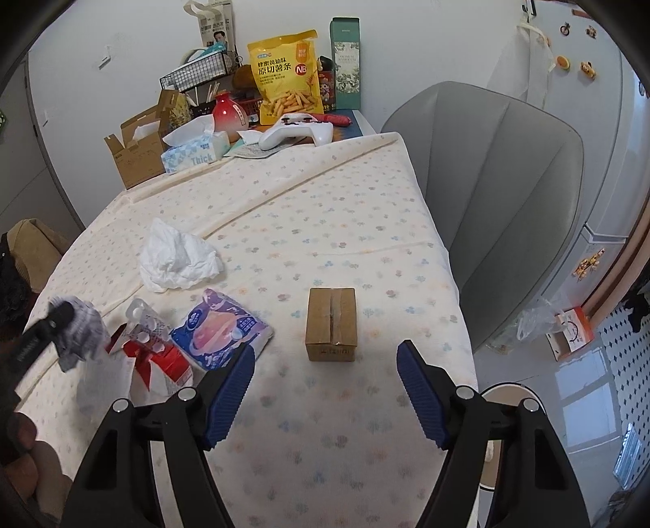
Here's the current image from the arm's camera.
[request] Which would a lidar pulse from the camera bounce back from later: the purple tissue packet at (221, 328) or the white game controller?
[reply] The white game controller.
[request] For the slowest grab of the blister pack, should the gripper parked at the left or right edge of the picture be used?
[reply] Right.
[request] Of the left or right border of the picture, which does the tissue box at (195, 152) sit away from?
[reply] Right.
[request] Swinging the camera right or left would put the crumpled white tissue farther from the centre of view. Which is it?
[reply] Right.
